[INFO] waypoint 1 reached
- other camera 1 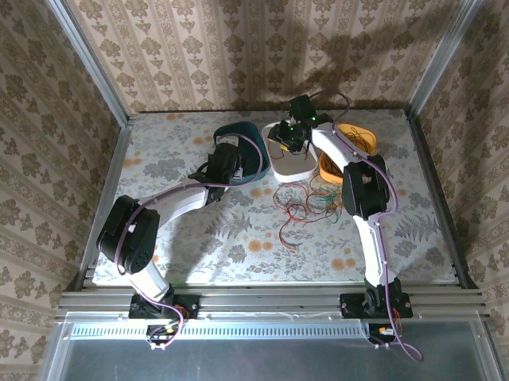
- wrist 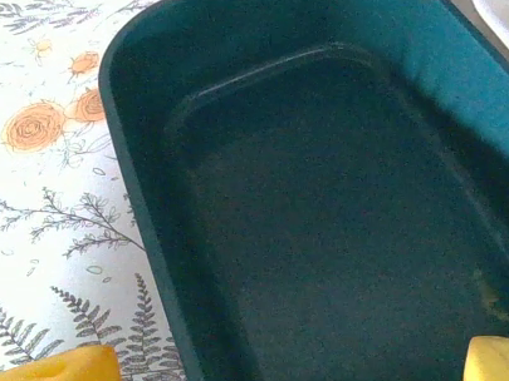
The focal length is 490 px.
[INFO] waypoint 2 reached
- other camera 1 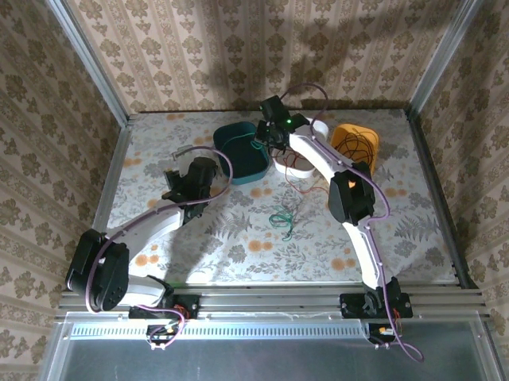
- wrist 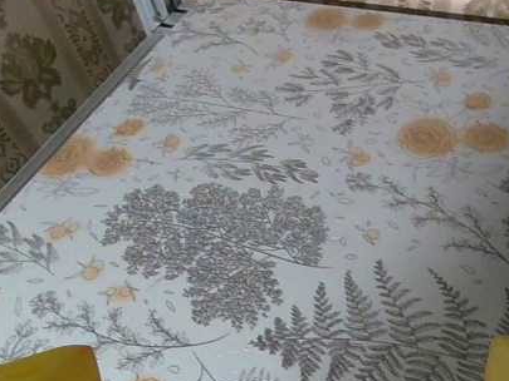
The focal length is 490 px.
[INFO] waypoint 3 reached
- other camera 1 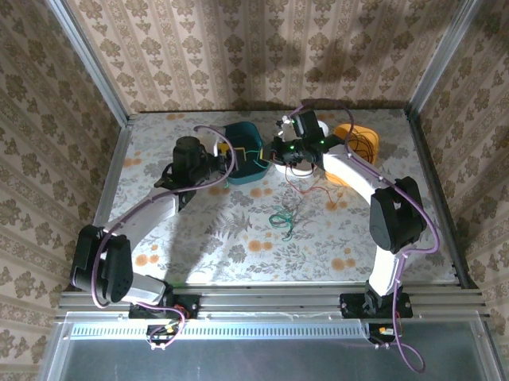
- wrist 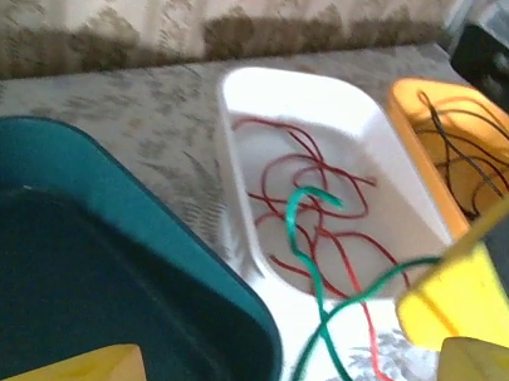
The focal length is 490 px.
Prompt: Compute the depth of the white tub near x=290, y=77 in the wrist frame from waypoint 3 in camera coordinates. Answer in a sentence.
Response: Looking through the camera, the white tub near x=290, y=77 in the wrist frame from waypoint 3 is about 45.5 cm away.

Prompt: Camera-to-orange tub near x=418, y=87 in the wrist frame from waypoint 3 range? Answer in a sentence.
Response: The distance between the lens and the orange tub near x=418, y=87 in the wrist frame from waypoint 3 is 52.2 cm.

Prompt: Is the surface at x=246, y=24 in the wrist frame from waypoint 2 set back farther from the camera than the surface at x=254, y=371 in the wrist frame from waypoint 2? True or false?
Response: True.

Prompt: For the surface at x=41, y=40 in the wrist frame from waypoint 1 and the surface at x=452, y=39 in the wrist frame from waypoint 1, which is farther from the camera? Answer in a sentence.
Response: Of the surface at x=41, y=40 in the wrist frame from waypoint 1 and the surface at x=452, y=39 in the wrist frame from waypoint 1, the one farther from the camera is the surface at x=41, y=40 in the wrist frame from waypoint 1.

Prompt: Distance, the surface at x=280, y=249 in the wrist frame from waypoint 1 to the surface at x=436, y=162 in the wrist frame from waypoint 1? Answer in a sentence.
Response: Measured in 3D, the distance from the surface at x=280, y=249 in the wrist frame from waypoint 1 to the surface at x=436, y=162 in the wrist frame from waypoint 1 is 9.4 cm.

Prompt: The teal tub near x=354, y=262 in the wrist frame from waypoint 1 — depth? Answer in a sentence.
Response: The teal tub near x=354, y=262 in the wrist frame from waypoint 1 is at a depth of 23.0 cm.

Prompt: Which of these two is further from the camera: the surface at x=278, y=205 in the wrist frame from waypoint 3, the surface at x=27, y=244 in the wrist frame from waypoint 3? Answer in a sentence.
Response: Of the surface at x=278, y=205 in the wrist frame from waypoint 3 and the surface at x=27, y=244 in the wrist frame from waypoint 3, the more remote from the camera is the surface at x=278, y=205 in the wrist frame from waypoint 3.

